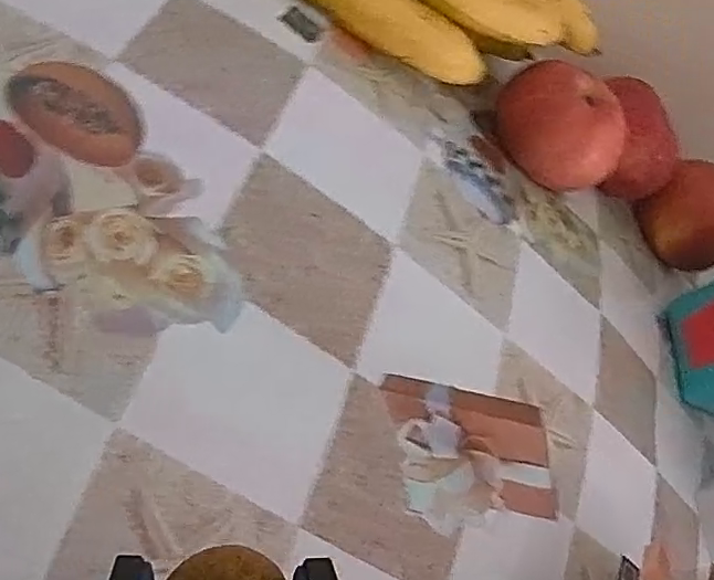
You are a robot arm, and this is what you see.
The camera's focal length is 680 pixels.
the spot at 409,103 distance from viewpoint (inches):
13.1
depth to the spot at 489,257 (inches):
12.5
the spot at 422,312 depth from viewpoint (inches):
10.9
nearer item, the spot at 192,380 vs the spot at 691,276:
spot at 192,380
